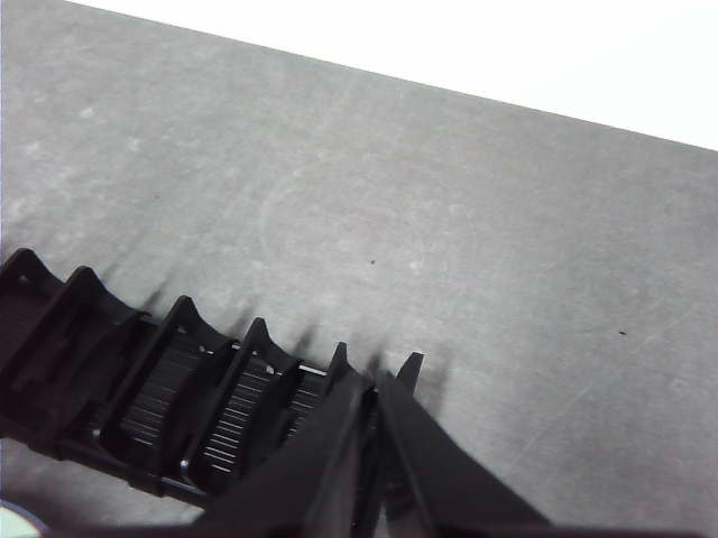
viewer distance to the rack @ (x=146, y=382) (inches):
14
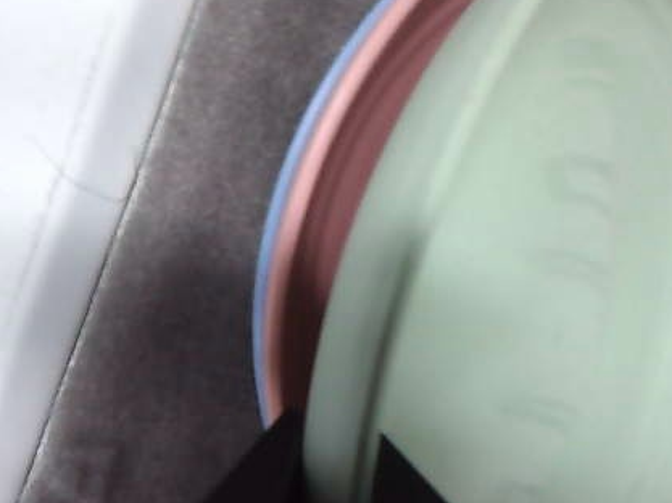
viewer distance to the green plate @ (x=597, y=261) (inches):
7
